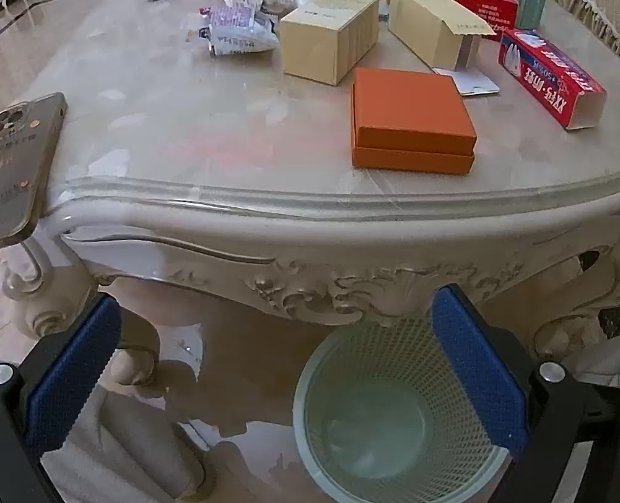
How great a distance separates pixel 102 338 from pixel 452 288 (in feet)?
0.33

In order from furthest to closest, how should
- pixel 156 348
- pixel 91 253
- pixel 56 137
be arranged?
pixel 156 348
pixel 91 253
pixel 56 137

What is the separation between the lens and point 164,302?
2.256ft

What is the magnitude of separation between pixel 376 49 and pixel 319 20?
0.09m

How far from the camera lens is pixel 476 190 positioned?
0.20 metres

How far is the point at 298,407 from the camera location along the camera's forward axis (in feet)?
1.22

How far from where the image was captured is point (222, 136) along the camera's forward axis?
0.23 meters

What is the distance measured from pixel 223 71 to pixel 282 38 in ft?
0.19

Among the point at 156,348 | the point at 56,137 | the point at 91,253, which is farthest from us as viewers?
the point at 156,348

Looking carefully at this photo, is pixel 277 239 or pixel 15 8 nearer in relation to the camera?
pixel 277 239

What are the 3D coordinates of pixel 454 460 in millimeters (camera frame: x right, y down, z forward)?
(185, 271, 407)

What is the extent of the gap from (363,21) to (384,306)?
0.24 meters

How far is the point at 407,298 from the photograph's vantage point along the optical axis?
0.33 meters

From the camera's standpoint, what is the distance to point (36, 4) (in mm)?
2050

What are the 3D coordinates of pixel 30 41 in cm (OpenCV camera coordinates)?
(-168.7, -121.0, 157.4)

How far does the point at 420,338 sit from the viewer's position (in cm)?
47.3

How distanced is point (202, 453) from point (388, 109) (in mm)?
577

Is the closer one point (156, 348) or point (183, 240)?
point (183, 240)

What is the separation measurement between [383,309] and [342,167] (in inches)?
6.72

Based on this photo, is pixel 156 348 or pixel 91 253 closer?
pixel 91 253

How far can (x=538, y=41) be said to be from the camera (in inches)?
10.08

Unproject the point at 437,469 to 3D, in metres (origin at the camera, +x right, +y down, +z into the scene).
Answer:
(0.169, 0.288, 0.418)

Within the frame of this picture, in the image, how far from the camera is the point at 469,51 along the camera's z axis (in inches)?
10.22
